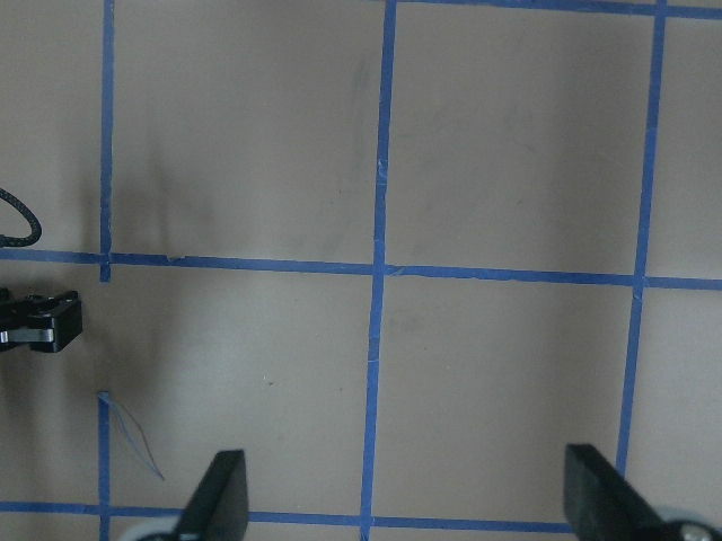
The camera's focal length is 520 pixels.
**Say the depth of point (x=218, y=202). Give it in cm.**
The camera is 47 centimetres from point (x=218, y=202).

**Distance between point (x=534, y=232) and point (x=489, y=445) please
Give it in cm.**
Roughly 20 centimetres.

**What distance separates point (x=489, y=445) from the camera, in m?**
Roughly 0.49 metres.

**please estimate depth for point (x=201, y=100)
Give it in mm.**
About 459 millimetres from the camera.

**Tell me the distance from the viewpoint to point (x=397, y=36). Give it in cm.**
About 46 centimetres.

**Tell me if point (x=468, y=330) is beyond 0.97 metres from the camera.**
no

